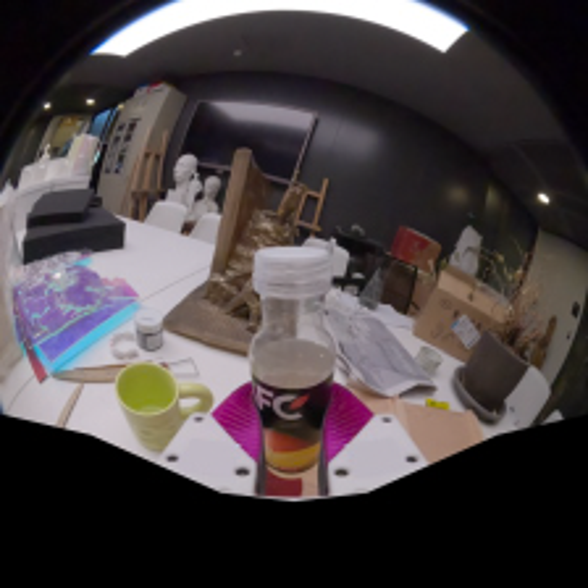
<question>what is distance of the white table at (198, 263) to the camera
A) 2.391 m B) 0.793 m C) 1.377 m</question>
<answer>B)</answer>
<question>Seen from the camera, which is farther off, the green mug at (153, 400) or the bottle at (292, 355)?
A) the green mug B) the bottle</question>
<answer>A)</answer>
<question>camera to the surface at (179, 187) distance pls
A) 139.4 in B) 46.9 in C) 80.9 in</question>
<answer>C)</answer>
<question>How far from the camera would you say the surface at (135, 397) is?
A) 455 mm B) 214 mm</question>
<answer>B)</answer>
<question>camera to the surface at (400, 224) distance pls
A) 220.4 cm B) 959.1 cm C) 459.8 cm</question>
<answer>A)</answer>
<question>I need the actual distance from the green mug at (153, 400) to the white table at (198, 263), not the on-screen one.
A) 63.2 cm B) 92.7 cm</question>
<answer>A)</answer>
